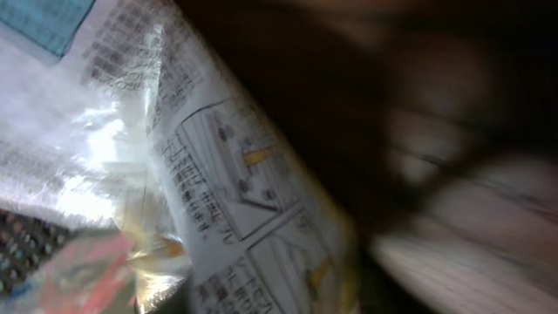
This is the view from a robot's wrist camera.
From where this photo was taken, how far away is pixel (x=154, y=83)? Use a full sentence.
From where the picture was taken, pixel (x=154, y=83) is about 8.7 centimeters away.
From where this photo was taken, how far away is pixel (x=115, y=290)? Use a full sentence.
From where the picture was taken, pixel (x=115, y=290) is about 104.7 centimeters away.
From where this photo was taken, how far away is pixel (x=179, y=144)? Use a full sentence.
From where the picture was taken, pixel (x=179, y=144) is about 8.0 centimeters away.
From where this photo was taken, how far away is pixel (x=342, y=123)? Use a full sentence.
From where the picture was taken, pixel (x=342, y=123) is about 7.7 centimeters away.
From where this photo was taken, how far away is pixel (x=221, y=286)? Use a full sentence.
From where the picture was taken, pixel (x=221, y=286) is about 6.5 centimeters away.
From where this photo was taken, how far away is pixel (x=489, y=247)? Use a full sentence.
From where the picture was taken, pixel (x=489, y=247) is about 6.9 centimeters away.
